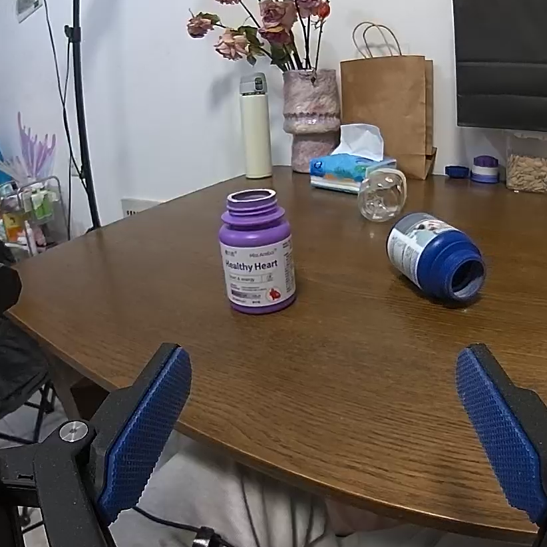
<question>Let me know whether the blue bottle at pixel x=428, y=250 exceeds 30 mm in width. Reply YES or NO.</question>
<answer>YES</answer>
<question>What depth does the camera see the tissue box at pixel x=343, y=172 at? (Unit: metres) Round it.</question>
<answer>0.73</answer>
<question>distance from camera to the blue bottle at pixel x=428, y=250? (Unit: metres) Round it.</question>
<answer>0.34</answer>
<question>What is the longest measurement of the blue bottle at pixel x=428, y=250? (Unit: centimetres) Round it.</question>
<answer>10</answer>
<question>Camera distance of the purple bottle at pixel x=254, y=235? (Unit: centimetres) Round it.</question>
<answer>33</answer>
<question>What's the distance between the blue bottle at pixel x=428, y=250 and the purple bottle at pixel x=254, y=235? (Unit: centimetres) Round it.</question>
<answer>15</answer>
